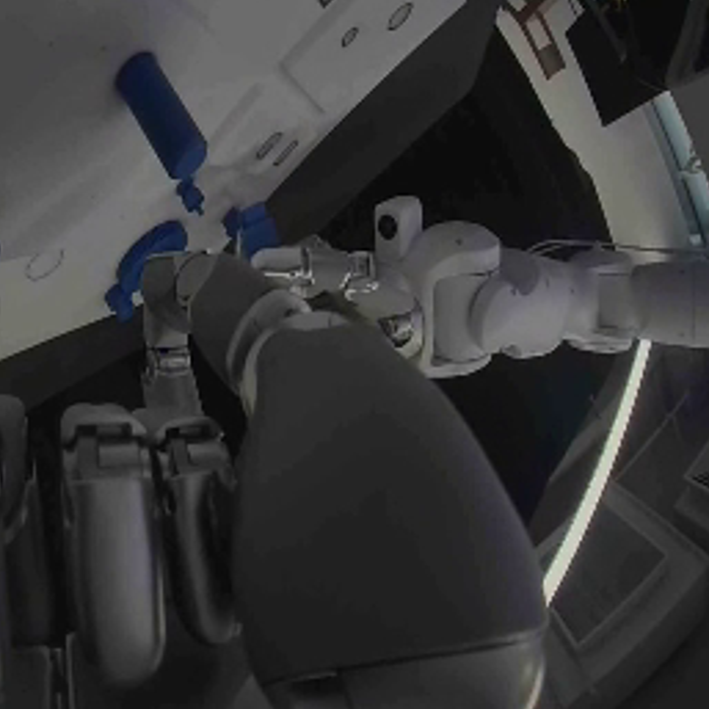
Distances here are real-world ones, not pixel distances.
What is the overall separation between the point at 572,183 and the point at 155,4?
2.21m

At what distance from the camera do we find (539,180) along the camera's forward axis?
1616 mm

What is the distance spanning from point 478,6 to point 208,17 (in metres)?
0.36

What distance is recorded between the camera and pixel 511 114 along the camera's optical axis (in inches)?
61.61

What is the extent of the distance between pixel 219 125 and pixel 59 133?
0.12 metres

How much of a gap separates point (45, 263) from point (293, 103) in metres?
0.18

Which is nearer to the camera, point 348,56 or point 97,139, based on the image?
point 97,139

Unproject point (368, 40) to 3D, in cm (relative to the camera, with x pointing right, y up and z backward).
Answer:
(1.9, 17.6, -23.1)

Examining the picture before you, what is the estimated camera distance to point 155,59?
102 millimetres

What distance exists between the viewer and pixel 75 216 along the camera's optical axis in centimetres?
13.7

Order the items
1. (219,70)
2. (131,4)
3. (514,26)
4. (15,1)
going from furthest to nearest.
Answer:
(514,26), (219,70), (131,4), (15,1)

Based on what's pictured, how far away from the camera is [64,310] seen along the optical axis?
0.21 meters

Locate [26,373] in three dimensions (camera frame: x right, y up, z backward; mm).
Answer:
(-277, -12, -232)

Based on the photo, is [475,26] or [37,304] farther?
[475,26]

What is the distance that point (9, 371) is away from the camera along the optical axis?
0.670ft

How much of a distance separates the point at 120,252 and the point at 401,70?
12.41 inches

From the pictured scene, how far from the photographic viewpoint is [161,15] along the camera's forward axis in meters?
0.09

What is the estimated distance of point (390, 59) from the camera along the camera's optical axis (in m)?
0.29

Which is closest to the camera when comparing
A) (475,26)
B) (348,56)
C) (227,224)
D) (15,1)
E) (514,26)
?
(15,1)

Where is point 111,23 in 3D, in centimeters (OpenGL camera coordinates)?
(-6.7, 8.3, -7.9)

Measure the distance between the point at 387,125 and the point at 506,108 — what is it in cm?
139.9

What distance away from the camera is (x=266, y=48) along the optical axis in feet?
0.56

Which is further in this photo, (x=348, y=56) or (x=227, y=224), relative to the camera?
(x=227, y=224)
